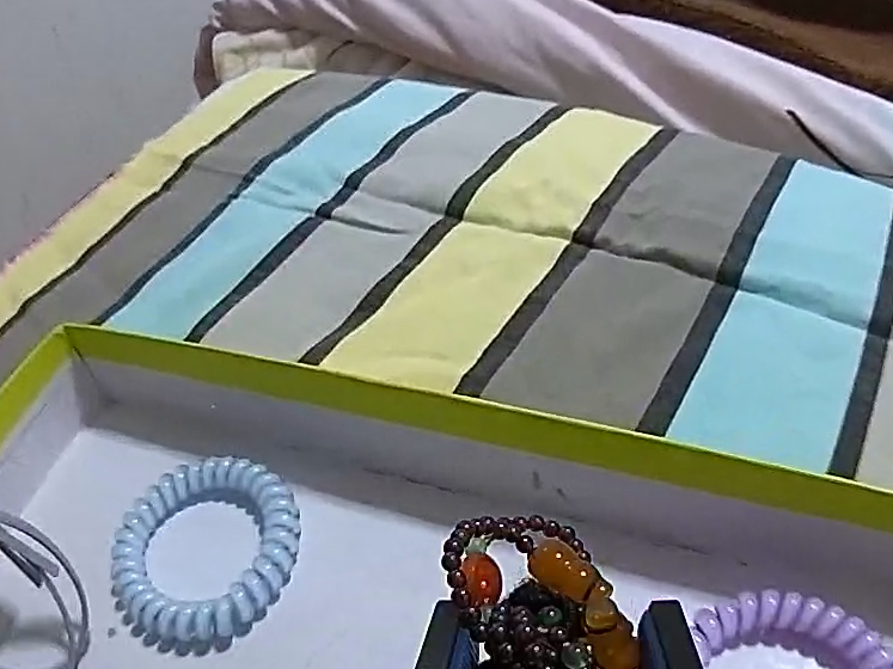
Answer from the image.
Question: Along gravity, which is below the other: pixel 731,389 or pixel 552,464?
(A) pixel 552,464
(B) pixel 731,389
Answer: (B) pixel 731,389

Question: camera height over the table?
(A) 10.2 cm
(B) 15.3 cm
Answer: (B) 15.3 cm

